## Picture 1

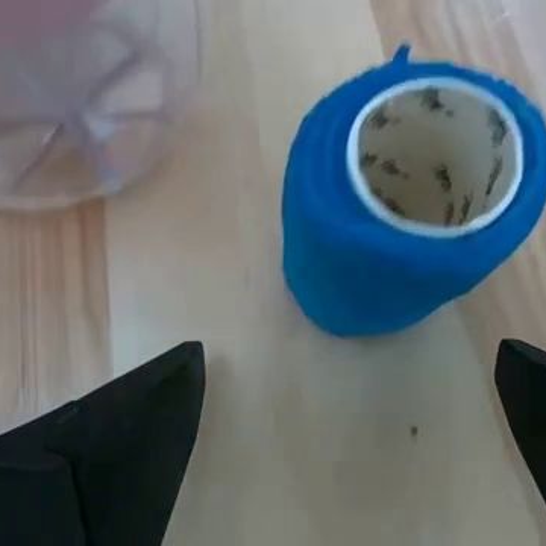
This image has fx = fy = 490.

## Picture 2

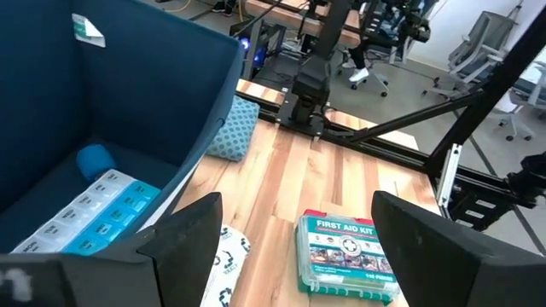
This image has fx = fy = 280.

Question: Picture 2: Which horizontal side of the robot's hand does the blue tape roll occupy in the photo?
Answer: left

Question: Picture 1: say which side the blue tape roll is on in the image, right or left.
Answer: right

